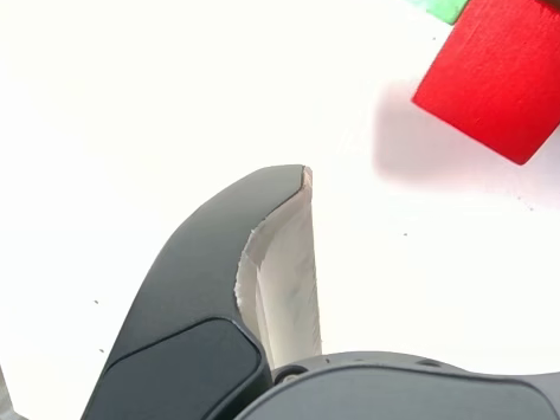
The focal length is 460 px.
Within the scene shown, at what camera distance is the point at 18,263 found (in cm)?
36.6

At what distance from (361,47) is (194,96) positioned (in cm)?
8.4

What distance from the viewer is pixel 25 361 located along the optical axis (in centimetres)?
45.2

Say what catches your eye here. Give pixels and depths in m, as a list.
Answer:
- red cube (516, 69): 0.124 m

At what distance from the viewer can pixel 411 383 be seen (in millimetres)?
57

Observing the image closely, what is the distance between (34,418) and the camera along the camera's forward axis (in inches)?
20.27

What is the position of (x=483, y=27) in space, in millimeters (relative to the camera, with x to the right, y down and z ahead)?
(56, -50, 123)

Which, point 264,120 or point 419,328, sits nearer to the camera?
point 264,120

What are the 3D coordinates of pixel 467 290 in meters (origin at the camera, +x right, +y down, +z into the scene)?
(0.088, 0.038, 0.211)

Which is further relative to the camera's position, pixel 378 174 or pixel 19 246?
pixel 19 246

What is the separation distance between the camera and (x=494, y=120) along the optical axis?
5.23 inches

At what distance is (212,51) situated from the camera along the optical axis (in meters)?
0.20

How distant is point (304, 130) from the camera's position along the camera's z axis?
0.20 m

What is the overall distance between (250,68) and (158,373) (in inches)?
6.25

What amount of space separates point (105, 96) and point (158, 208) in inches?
2.63

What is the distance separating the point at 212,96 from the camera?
21.7 cm

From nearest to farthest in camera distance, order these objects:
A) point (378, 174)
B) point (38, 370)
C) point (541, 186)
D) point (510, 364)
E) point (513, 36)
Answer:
point (513, 36), point (541, 186), point (378, 174), point (510, 364), point (38, 370)

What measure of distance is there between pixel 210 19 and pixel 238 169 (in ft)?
0.23
